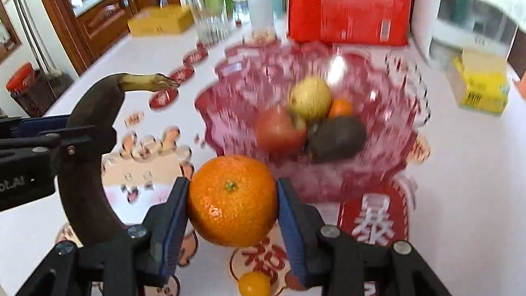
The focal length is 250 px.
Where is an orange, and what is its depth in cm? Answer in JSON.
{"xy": [233, 202], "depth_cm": 10.0}
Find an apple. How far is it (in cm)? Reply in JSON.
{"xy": [279, 129], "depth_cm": 29.2}
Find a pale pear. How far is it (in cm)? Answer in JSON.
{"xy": [310, 98], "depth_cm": 31.3}
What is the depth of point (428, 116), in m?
0.34
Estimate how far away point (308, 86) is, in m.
0.32
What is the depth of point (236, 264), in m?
0.24
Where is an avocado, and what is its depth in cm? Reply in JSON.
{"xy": [336, 139], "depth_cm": 27.7}
